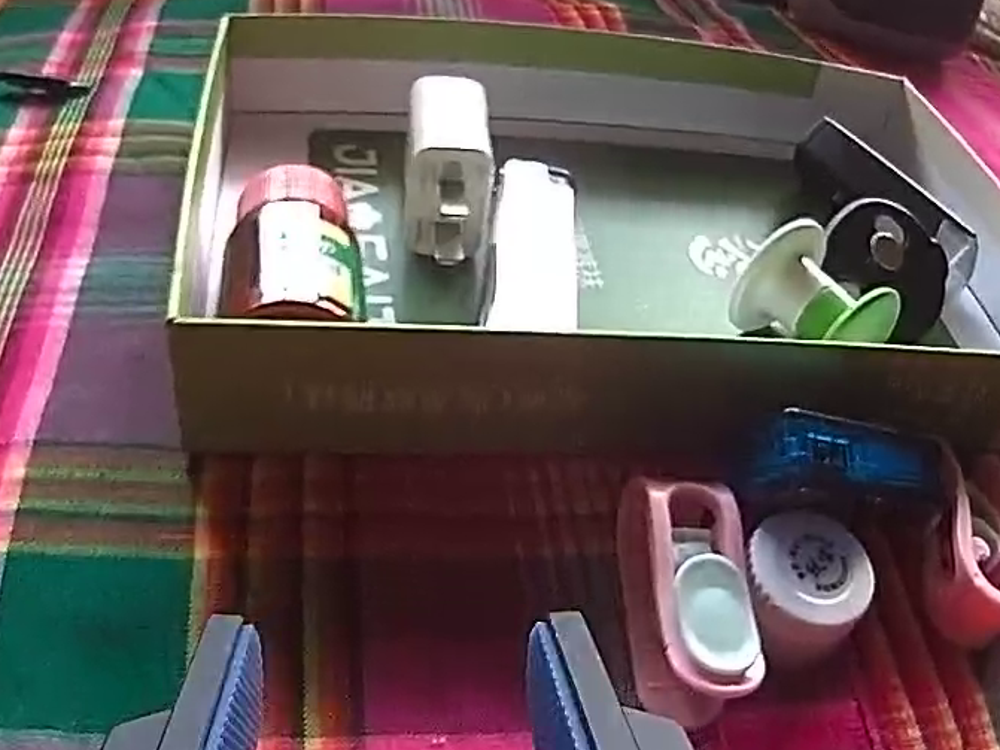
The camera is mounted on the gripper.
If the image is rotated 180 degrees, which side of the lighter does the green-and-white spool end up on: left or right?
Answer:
left
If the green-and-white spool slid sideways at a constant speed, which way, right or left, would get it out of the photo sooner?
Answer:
right
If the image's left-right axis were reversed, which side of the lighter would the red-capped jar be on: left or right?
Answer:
right
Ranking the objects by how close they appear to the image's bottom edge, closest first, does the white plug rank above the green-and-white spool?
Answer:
no
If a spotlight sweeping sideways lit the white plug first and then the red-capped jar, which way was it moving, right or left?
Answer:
left
